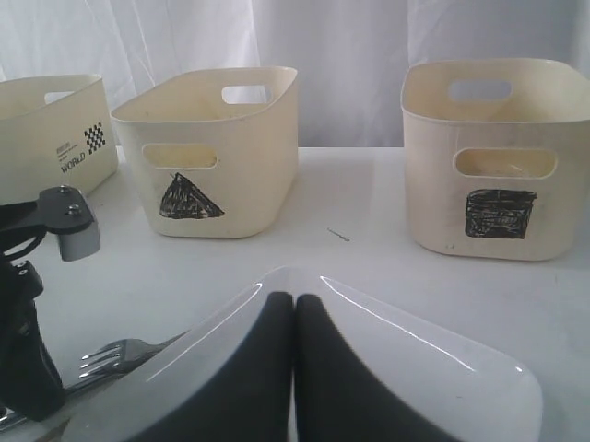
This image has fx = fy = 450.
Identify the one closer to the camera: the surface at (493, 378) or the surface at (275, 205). the surface at (493, 378)
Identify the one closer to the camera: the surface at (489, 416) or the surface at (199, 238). the surface at (489, 416)
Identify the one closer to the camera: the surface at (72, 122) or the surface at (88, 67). the surface at (72, 122)
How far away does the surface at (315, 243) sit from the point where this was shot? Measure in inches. ~20.2 inches
